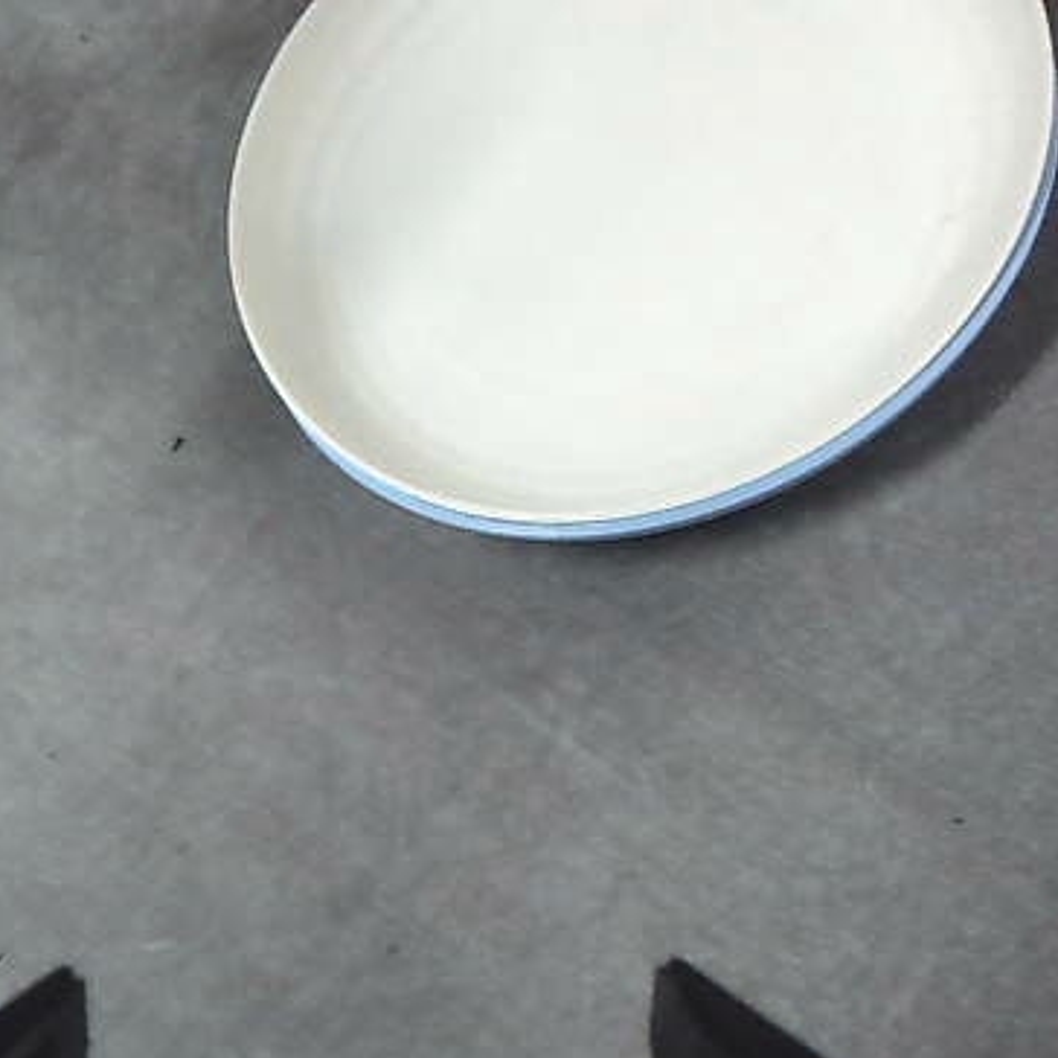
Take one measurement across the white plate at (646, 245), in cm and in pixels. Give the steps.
True size ≈ 19.6 cm
Edges: (231, 270), (1021, 270)
Size in the image = 1021 - 231 = 790 px
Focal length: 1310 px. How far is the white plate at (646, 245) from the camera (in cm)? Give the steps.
Distance = focal length * true size / size in the image = 1310 * 19.6 / 790 = 32.5 cm
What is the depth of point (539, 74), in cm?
37.5
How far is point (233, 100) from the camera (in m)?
0.431
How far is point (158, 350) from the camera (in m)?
0.406
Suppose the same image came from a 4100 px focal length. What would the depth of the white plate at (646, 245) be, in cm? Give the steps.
Distance = focal length * true size / size in the image = 4100 * 19.6 / 790 = 101.7 cm
